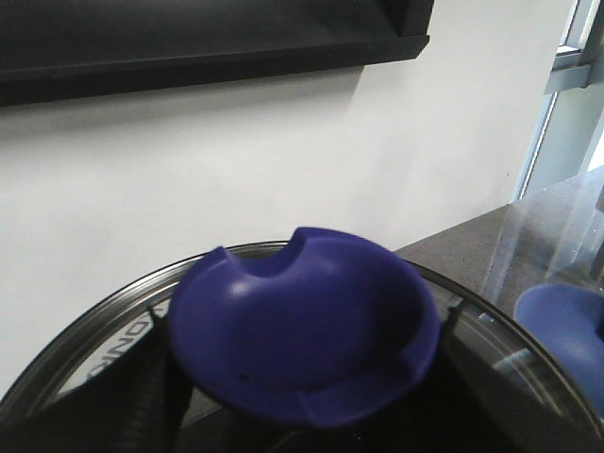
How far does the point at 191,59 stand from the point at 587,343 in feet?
1.42

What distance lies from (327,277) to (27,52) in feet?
0.78

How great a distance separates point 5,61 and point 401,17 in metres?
0.31

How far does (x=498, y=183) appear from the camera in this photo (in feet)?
2.62

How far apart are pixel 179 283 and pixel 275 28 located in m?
0.29

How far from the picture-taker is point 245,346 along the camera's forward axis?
0.10 metres

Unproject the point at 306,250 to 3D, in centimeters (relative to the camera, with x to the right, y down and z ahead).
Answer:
(0.1, 1.1, 11.6)

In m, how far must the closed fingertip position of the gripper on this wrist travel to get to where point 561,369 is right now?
0.09

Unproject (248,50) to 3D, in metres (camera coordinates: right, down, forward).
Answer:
(-0.038, -0.112, 0.331)

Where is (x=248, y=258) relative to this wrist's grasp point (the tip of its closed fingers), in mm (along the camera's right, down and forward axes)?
(-22, -12, 77)

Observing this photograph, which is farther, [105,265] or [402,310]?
[105,265]

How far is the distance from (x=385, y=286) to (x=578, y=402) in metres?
0.08

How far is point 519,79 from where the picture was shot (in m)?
0.69

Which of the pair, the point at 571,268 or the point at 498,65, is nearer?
the point at 498,65

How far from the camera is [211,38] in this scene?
0.32m

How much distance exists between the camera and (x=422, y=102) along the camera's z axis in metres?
0.58

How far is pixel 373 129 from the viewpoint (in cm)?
54.6

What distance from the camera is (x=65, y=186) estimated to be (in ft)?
1.19

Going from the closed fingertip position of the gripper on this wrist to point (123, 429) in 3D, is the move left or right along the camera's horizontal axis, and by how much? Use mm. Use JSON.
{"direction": "left", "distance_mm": 32}

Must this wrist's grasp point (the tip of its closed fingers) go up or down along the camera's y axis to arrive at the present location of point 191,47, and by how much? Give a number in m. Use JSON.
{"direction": "up", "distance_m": 0.139}

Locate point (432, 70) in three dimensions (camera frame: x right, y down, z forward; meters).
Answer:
(0.156, -0.165, 0.561)

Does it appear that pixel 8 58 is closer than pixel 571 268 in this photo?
Yes

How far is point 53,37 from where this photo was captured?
26.6cm

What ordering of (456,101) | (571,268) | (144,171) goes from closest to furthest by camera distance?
1. (144,171)
2. (456,101)
3. (571,268)

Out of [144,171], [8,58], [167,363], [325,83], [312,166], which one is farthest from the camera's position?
[312,166]

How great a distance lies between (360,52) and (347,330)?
33.0 centimetres

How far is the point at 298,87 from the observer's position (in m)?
0.45
